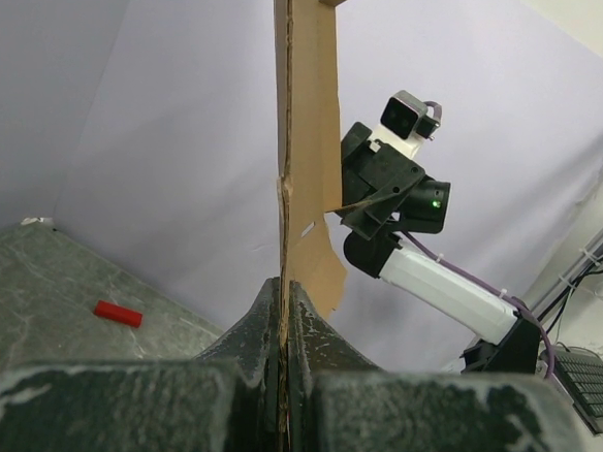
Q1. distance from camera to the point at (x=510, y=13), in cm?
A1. About 73.2 cm.

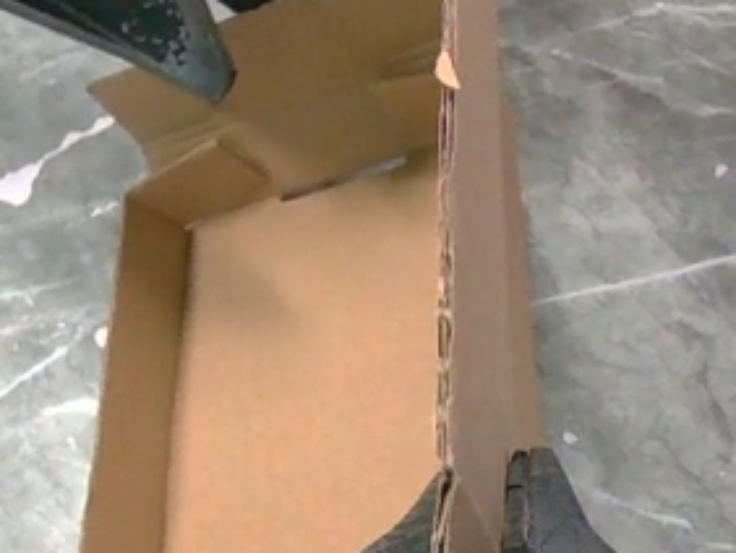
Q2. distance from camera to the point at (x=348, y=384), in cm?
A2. About 32.9 cm.

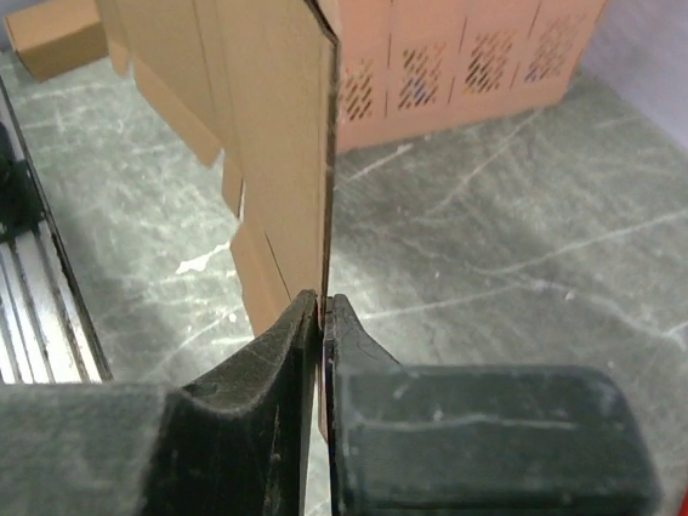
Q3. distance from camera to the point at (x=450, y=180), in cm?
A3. About 58.1 cm.

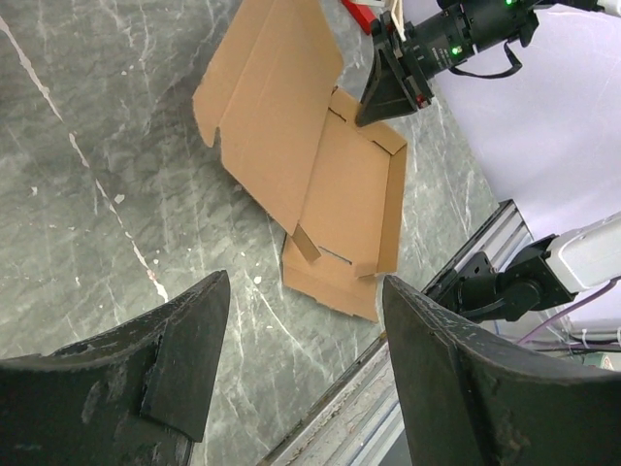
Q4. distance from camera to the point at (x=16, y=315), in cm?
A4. About 25.6 cm.

